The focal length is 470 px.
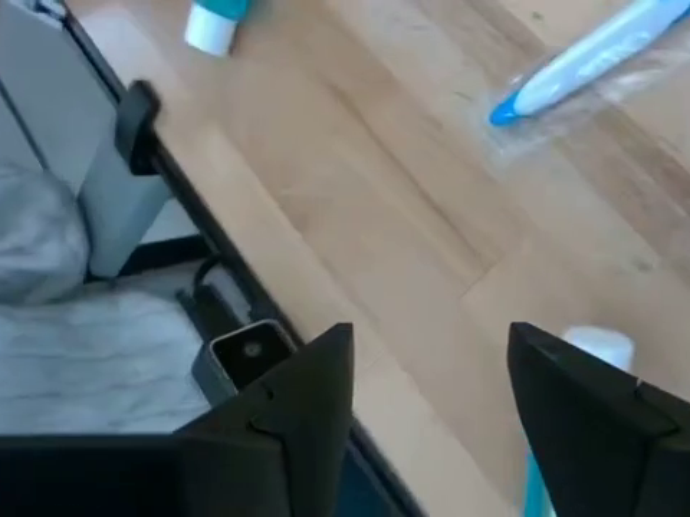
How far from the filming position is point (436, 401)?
0.209 m

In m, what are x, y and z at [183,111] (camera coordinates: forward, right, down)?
(0.290, -0.097, -0.089)

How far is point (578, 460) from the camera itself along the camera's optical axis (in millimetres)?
72

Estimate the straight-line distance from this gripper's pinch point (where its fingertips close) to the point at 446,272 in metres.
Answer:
0.091

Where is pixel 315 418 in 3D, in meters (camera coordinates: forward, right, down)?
(0.072, -0.004, 0.025)

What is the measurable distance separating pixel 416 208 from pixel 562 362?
12.7 cm

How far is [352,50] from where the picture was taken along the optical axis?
20.6 centimetres

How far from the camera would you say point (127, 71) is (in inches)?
12.63

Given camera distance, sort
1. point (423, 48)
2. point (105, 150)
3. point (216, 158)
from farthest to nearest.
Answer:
point (105, 150) → point (216, 158) → point (423, 48)

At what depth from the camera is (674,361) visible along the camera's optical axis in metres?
0.146

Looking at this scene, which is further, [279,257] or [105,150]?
[105,150]

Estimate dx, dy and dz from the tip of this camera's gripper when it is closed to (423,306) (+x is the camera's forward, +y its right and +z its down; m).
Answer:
(0.097, 0.015, 0.002)

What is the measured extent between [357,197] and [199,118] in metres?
0.123

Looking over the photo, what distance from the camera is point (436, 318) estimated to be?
0.202 meters

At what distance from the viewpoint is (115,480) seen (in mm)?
37

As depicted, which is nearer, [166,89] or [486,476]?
[486,476]

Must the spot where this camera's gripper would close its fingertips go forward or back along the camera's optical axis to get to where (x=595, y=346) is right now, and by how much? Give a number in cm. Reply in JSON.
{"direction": "forward", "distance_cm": 4.8}

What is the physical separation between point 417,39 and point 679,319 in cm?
14.2

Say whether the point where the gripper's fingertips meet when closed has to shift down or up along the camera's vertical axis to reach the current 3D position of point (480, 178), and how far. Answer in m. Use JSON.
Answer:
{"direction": "up", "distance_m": 0.050}

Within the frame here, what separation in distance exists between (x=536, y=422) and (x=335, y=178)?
0.523 feet

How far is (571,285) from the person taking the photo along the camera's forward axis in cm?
16.3

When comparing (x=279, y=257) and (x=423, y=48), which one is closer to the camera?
(x=423, y=48)

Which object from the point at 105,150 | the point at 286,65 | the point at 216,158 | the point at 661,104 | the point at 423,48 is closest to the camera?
the point at 661,104

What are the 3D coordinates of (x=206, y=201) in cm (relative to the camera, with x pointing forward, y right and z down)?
(29.0, -8.3, -3.4)

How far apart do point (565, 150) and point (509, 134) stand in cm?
2.1

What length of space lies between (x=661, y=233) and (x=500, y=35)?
0.090m

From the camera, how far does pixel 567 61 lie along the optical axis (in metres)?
0.146
